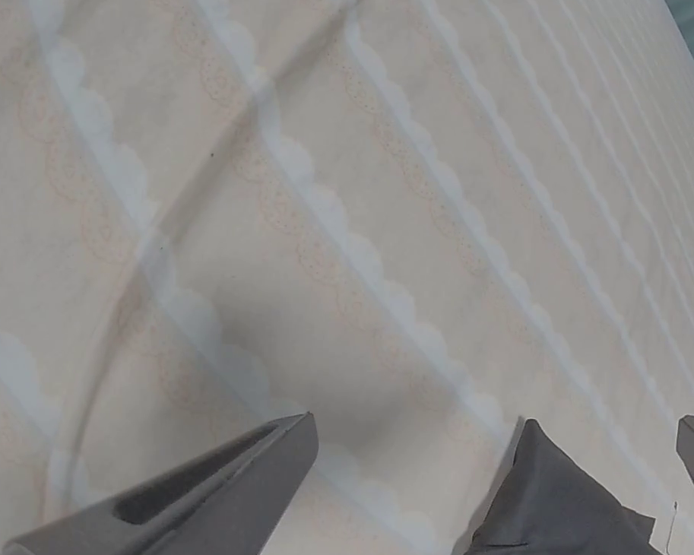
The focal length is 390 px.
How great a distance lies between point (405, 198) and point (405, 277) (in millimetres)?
44

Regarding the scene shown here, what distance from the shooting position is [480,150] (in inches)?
9.63

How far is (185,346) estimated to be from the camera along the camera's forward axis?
16.1cm

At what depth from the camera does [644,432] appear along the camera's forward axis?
0.284 m

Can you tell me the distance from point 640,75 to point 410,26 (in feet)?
1.469

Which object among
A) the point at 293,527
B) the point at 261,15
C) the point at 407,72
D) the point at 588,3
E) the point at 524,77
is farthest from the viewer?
the point at 588,3

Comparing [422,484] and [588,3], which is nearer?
[422,484]

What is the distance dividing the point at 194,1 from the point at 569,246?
0.294 meters

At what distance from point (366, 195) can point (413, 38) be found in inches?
4.76

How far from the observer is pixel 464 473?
202mm

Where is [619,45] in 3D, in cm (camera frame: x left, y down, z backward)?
(-36.1, -33.4, -40.4)

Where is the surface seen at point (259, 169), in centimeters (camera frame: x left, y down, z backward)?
(4.1, -4.8, -18.3)

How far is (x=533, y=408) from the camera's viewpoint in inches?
9.09

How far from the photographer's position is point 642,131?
0.384 metres

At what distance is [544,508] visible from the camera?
20.2 centimetres

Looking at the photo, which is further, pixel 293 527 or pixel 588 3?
pixel 588 3

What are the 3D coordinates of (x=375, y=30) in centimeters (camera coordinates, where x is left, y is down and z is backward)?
(-0.9, -15.1, -22.0)

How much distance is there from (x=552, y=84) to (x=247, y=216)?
295mm

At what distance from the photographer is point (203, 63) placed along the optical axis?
0.575 ft

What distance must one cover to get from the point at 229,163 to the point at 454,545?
22.2cm

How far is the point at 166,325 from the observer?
159 millimetres

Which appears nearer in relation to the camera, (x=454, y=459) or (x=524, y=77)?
(x=454, y=459)

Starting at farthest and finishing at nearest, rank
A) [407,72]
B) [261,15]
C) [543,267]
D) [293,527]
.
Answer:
[543,267]
[407,72]
[261,15]
[293,527]
